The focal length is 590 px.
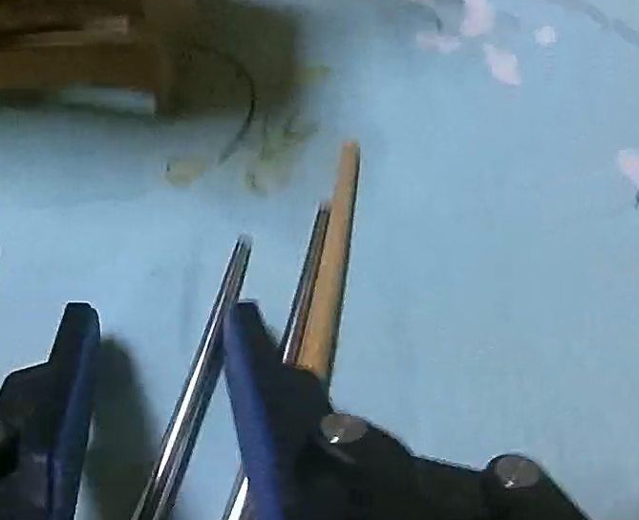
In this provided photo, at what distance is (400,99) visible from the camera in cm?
16.0

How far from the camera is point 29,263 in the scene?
5.35 inches

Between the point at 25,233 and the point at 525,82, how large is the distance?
0.15 m

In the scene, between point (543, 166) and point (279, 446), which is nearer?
point (279, 446)

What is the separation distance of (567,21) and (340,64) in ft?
0.27

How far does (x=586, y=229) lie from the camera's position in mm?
139

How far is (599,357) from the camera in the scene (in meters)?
0.12

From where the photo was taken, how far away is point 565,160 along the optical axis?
149mm

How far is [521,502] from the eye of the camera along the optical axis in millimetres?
78

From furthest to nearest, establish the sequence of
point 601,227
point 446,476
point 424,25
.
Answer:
point 424,25 → point 601,227 → point 446,476

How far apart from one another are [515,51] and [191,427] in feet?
0.46

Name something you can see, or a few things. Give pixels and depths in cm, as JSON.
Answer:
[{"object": "metal chopstick", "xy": [207, 356], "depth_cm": 12.6}]

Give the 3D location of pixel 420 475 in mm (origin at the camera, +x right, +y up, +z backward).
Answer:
(17, -32, -84)

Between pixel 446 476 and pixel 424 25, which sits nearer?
pixel 446 476

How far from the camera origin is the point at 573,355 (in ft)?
0.41

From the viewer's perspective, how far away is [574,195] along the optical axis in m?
0.14

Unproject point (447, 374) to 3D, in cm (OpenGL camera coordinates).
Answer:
(2.8, -2.5, -12.4)

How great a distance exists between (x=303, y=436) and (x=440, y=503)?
0.079 feet
